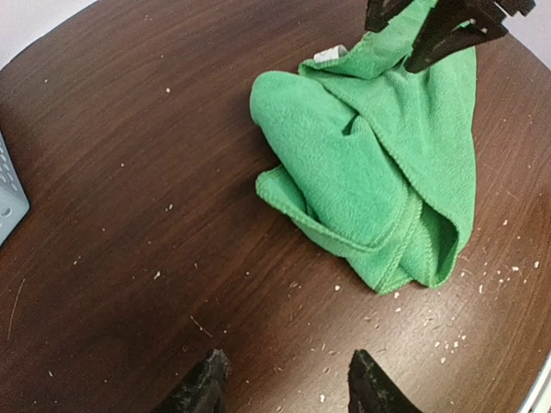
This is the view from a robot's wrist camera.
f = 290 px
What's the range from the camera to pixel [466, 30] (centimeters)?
Roughly 13.9 cm

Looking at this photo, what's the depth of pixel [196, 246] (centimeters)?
Roughly 18.3 cm

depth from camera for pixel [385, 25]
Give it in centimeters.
Roughly 19.0 cm

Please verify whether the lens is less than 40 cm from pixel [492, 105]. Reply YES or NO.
YES

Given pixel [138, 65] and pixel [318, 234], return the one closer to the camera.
Pixel [318, 234]

